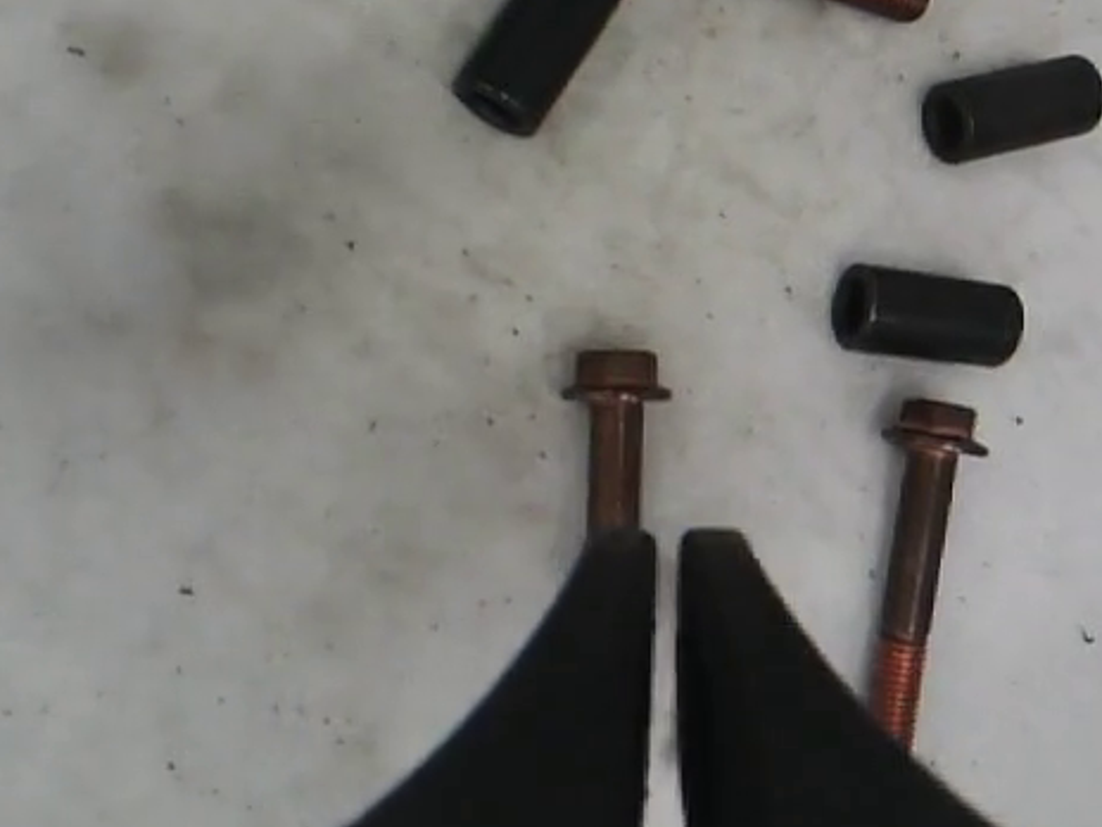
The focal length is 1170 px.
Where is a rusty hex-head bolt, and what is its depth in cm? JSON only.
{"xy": [932, 431], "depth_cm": 22.1}
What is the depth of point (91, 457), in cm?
19.3
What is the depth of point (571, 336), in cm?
21.9
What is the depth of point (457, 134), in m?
0.218
